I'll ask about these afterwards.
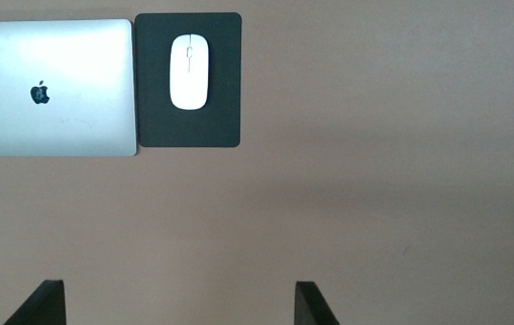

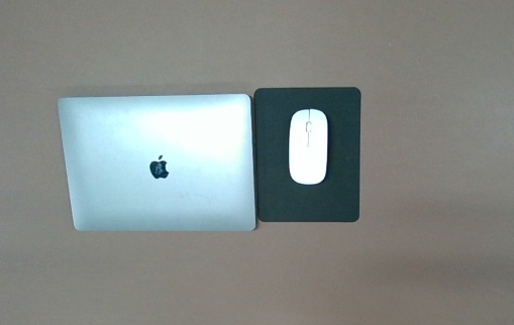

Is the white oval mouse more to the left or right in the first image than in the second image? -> Left
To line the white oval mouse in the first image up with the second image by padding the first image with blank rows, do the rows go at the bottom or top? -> Top
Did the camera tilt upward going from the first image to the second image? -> Yes
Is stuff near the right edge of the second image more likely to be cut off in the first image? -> No
